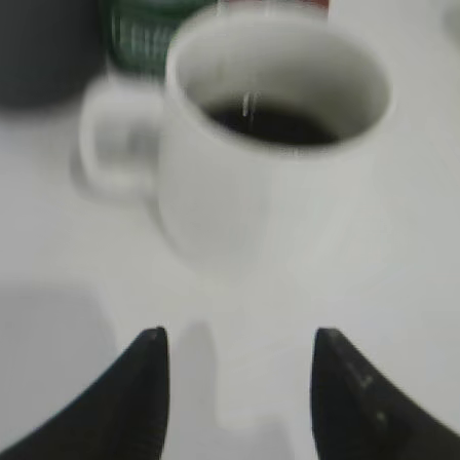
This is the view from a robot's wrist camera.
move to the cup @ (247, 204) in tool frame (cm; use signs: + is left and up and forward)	-0.4, 1.6, 7.0
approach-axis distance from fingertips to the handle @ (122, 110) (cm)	8.6
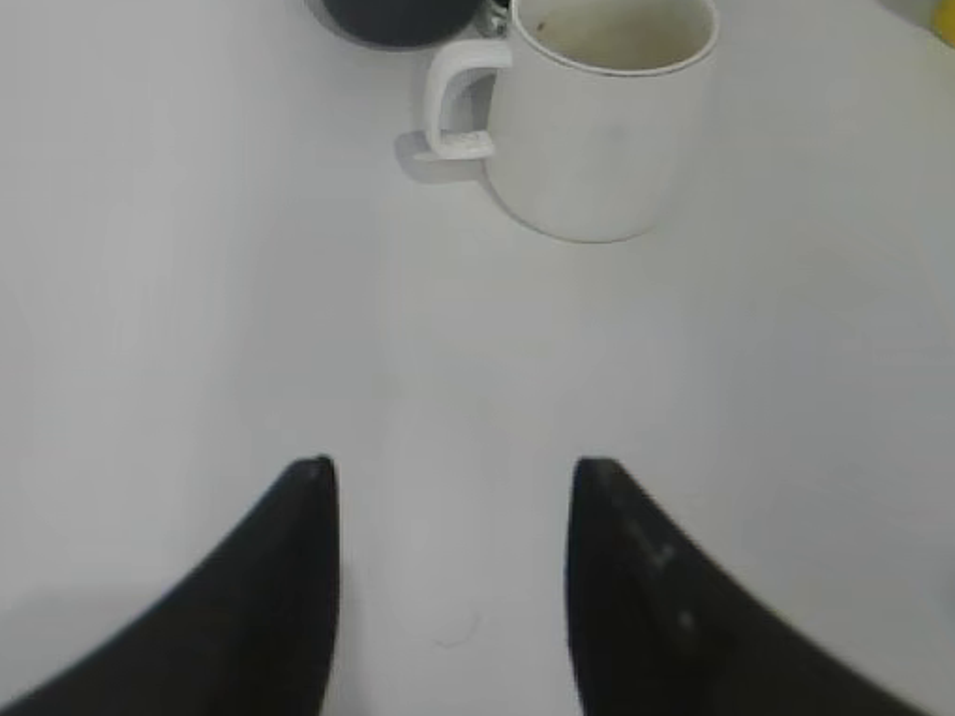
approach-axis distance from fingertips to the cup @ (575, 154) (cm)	25.5
